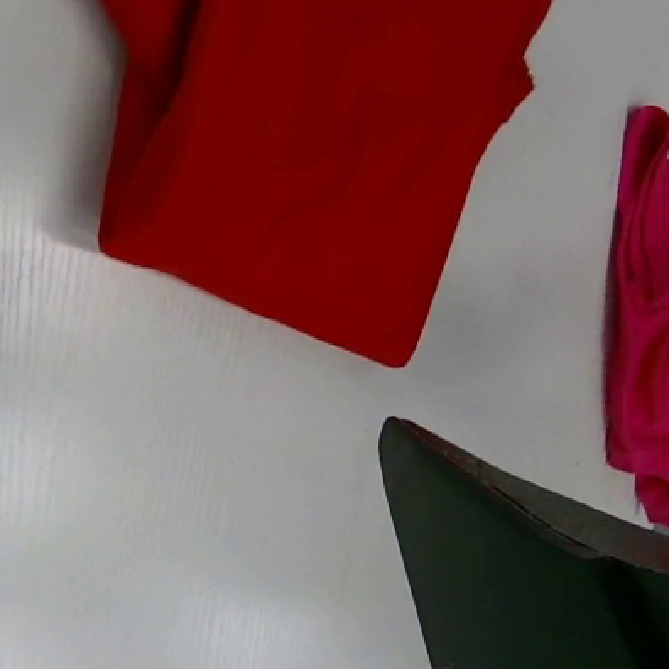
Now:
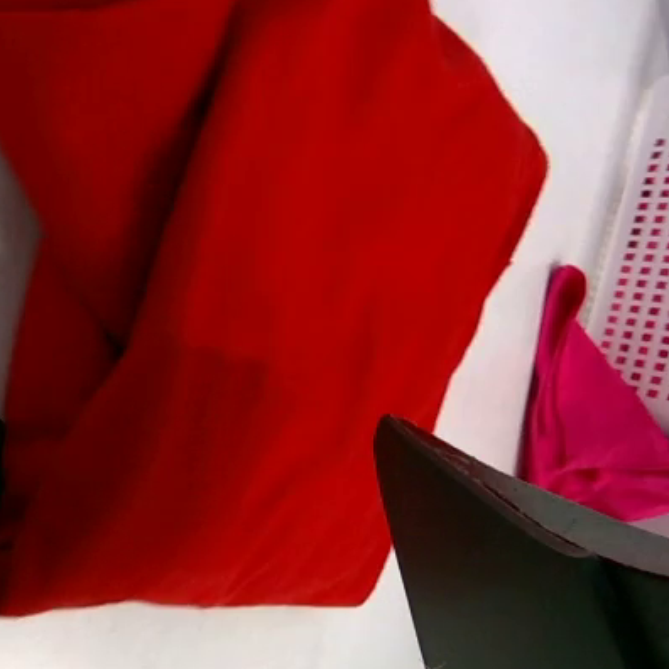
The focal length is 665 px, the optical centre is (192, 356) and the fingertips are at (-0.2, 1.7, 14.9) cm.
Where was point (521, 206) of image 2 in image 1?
[525, 26]
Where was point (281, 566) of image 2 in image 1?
[305, 296]
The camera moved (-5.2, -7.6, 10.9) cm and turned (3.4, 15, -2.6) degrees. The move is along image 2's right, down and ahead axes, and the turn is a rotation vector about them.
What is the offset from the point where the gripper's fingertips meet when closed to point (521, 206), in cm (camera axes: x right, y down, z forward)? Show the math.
Match in image 1: (525, 26)
Lens distortion: small
Corrected for the turn = (525, 26) rotated by (-3.4, -15, 2.6) degrees = (335, 110)
Shift in x = 335 - 521 = -186 px
Pixels from centre = 335 - 192 = 143 px
Depth = (focal length * move right - pixels from centre * move ahead) / shift = (665 * (-5.2) - 143 * 10.9) / (-186) = (-3458 - 1558.7) / (-186) = -5016.7 / (-186) = 27.0 cm
Right of the camera ≈ 13.5 cm
Down from the camera ≈ -6.2 cm
From the fingertips = (right, down, depth) - fingertips = (13.5, -6.2, 27.0) - (-0.2, 1.7, 14.9) = (13.7, -7.9, 12.1) cm
Would closing now pinch that exact spot? no
